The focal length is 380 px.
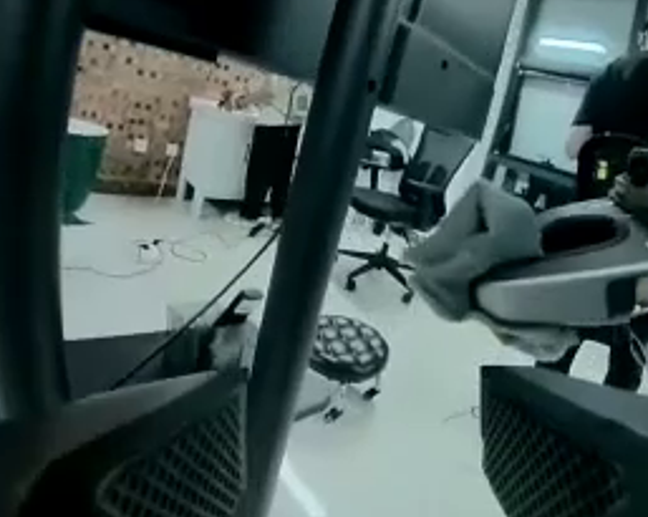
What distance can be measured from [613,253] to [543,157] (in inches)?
130.59

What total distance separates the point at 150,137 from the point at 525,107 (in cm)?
314.9

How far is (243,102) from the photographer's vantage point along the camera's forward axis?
2.969 meters

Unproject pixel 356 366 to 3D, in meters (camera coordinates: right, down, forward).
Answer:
(0.105, 0.365, 1.276)

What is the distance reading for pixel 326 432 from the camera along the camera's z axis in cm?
128.2

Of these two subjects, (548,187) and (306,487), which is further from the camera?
(548,187)

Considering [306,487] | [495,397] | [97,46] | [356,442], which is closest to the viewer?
[495,397]

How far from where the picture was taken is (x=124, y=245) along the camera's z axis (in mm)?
2066

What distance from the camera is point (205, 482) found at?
0.260 ft

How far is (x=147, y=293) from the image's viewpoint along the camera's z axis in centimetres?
172.4

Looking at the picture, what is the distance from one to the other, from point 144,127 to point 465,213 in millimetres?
3013

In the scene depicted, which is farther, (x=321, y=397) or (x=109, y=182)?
(x=109, y=182)

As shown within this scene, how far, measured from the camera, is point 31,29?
129 mm

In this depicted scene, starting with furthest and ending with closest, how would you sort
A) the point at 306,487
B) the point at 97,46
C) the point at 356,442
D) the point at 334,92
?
the point at 97,46, the point at 356,442, the point at 306,487, the point at 334,92

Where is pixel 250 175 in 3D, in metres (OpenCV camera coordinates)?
(-0.544, -0.601, 2.740)

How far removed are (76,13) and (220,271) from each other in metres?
2.035

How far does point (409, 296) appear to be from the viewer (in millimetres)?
2349

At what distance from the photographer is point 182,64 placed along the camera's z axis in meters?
2.580

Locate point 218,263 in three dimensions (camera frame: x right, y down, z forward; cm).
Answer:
(-60.8, 3.6, 219.1)

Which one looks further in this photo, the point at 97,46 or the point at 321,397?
the point at 97,46

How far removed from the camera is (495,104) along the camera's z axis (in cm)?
292.8

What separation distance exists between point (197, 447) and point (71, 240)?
2312 mm

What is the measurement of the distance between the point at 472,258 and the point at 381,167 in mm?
2736
